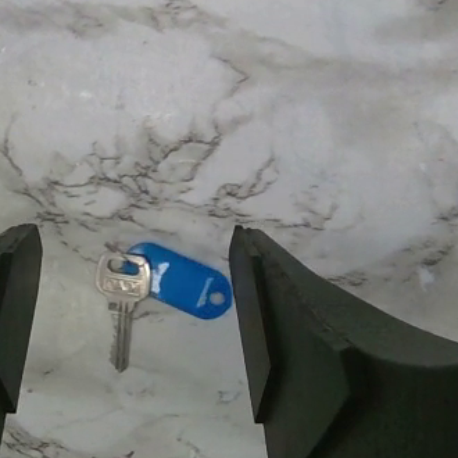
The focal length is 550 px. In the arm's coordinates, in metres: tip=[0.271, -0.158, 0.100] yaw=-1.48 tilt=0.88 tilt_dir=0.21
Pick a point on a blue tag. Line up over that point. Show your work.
Blue tag: at (188, 283)
Where the gripper would land: (173, 216)
Gap right in the picture ≈ 0.005 m
Gap up in the picture ≈ -0.029 m
Picture right, in the arm's axes = (cos(yaw), sin(yaw)) = (cos(-1.48), sin(-1.48)) = (0.091, -0.996)
Picture up, in the arm's axes = (-sin(yaw), cos(yaw)) = (0.996, 0.091)
Move = gap right × picture right + gap up × picture up = 0.005 × (0.091, -0.996) + (-0.029) × (0.996, 0.091) = (-0.028, -0.008) m
Goal = tip + move = (0.271, -0.158) + (-0.028, -0.008) = (0.243, -0.166) m
Length of the move = √((-0.028)² + (-0.008)²) = 0.029 m
Lined up to begin with (within 0.02 m)? 0.029 ≥ 0.02, so no
